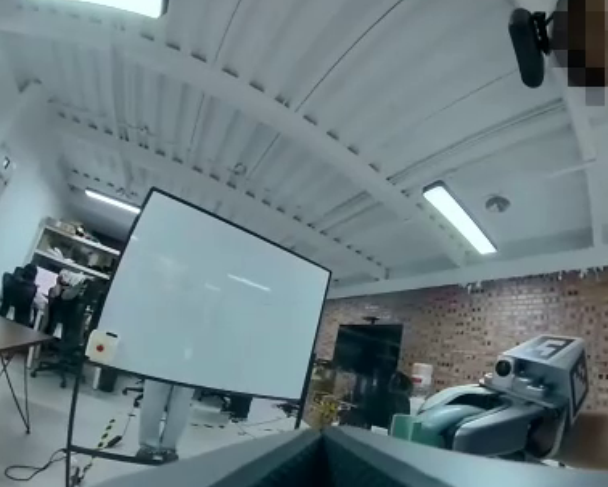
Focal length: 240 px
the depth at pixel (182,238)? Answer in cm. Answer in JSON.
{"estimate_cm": 165.7}
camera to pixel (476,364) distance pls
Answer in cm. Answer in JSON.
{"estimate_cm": 301.5}
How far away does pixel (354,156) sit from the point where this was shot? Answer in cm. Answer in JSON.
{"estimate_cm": 310.7}
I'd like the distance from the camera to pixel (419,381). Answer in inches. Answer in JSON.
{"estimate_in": 131.1}
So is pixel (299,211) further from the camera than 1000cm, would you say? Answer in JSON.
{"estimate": false}
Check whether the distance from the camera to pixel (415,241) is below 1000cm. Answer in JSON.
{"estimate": true}
